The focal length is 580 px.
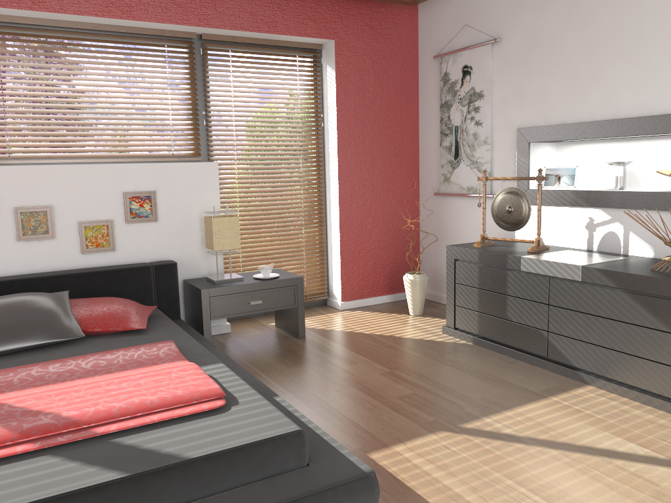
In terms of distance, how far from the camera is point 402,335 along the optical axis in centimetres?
395

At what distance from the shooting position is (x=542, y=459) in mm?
2242

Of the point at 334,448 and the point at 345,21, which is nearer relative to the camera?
the point at 334,448

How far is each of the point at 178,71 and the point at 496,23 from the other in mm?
2252

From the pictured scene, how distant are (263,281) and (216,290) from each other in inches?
12.5

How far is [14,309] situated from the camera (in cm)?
281

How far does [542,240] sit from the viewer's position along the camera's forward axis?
3.54 m

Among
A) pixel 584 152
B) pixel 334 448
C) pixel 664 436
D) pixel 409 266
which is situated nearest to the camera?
pixel 334 448

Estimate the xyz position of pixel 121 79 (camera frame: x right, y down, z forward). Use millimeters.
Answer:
(-1428, -1148, 3878)

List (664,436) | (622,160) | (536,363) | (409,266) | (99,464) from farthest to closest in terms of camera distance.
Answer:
(409,266), (622,160), (536,363), (664,436), (99,464)

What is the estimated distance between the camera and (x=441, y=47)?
4557mm

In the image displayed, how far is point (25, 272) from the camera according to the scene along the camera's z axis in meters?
3.46

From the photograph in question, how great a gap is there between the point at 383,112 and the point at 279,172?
3.23 ft

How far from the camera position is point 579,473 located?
6.99 feet

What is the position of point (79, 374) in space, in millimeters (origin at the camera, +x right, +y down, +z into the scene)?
(-1035, 497, 2350)

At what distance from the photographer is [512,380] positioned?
3072mm

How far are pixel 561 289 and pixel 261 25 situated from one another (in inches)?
106

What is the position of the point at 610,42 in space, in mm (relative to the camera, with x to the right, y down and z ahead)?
(1571, -1193, 3321)

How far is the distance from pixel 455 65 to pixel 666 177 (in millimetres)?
1759

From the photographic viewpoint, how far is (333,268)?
188 inches

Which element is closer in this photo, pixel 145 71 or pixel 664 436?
pixel 664 436

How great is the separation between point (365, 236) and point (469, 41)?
5.48ft

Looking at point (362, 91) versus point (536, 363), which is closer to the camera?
point (536, 363)
